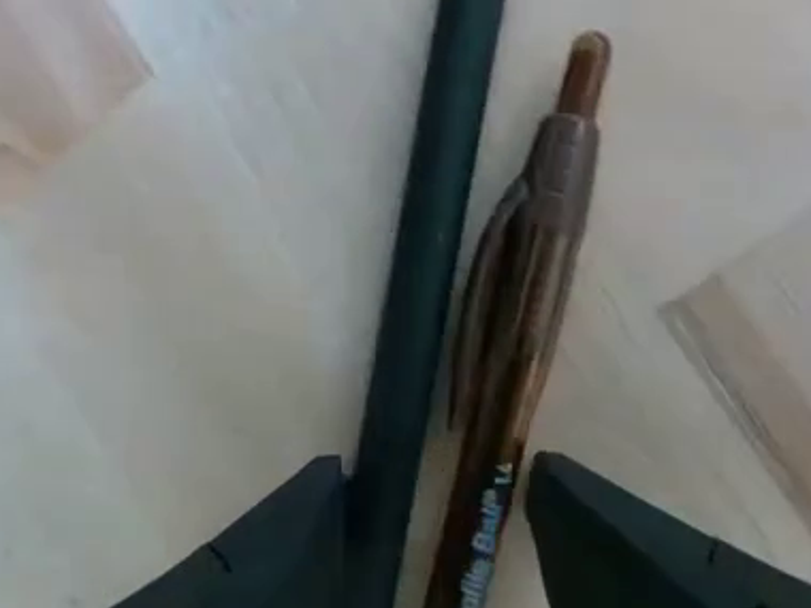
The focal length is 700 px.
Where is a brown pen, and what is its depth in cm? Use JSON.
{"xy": [532, 235], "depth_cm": 9.3}
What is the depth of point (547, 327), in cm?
9.5
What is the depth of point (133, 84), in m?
0.103
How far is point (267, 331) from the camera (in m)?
0.103
